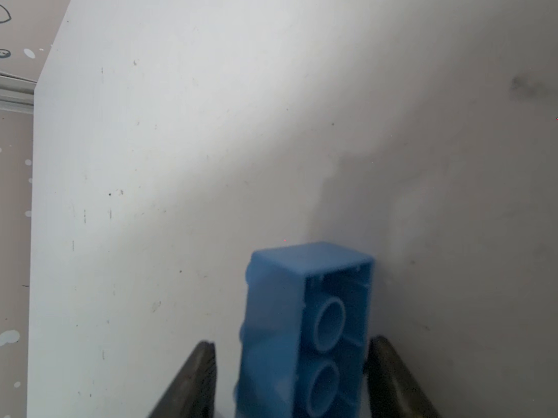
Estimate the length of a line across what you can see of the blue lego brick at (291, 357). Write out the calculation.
Actual size ≈ 3.1 cm
Opposite edges: (242, 353), (363, 364)
Apparent size = √((363 − 242)² + (364 − 353)²) = 121 px
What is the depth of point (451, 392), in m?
0.080
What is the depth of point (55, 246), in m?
0.345
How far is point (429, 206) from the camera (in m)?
0.086
